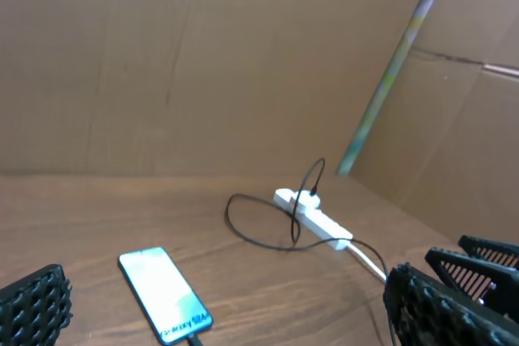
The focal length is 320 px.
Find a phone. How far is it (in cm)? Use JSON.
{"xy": [176, 311], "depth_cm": 40.7}
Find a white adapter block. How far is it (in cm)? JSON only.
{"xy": [312, 218], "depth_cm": 70.1}
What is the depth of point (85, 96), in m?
0.590
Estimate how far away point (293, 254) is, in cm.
60.4
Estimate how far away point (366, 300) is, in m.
0.542
